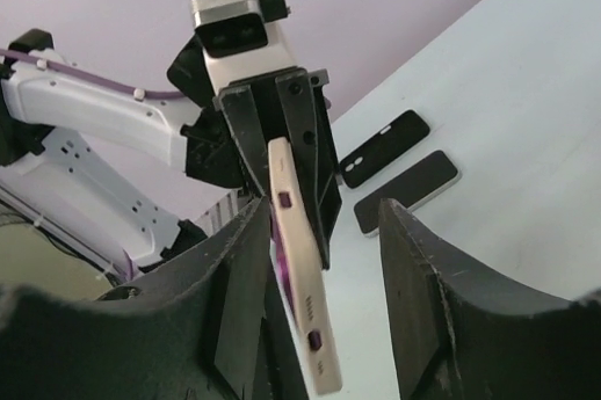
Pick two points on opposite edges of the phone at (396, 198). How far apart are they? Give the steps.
Actual span ≈ 14.6 cm
Endpoints: (358, 224), (451, 162)
Span in pixels = √((451 − 358)² + (224 − 162)²) = 112 px
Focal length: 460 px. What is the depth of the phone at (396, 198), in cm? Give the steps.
Distance from the camera = focal length × actual span ÷ span in pixels = 460 × 14.6 ÷ 112 = 60.0 cm
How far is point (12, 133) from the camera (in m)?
0.443
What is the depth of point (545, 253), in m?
0.421
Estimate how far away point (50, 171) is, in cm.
48.7
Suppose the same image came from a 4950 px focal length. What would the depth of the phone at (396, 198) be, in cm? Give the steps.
Distance from the camera = focal length × actual span ÷ span in pixels = 4950 × 14.6 ÷ 112 = 645.3 cm
